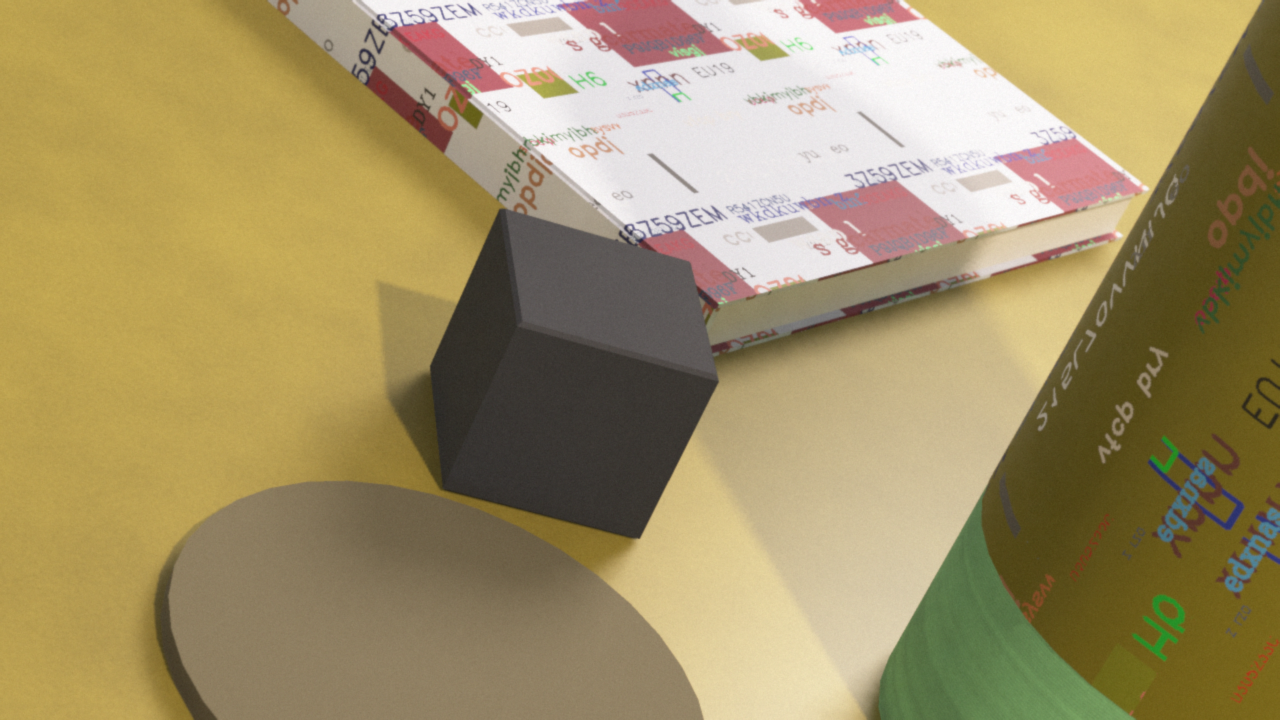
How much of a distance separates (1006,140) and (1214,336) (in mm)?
246

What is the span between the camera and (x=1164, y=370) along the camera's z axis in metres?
0.463

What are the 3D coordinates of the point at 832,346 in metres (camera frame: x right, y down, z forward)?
(0.038, -0.003, 0.619)

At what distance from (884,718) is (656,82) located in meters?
0.180

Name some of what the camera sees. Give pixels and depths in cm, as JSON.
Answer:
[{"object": "block", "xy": [570, 375], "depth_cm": 51.4}]

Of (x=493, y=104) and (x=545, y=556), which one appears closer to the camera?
(x=545, y=556)

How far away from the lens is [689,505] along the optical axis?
1.808 ft

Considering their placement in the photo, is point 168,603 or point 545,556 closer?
point 168,603

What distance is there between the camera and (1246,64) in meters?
0.459

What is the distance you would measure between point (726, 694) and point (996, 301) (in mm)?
179

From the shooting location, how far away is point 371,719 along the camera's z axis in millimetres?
462

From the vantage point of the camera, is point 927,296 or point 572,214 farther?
point 927,296

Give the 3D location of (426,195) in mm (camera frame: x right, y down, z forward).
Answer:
(-41, -32, 604)

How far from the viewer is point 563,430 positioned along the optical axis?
20.47 inches

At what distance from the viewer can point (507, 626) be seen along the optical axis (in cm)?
49.4

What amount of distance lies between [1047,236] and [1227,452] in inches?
9.20

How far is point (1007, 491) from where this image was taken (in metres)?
0.498

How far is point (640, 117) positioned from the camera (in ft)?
2.083
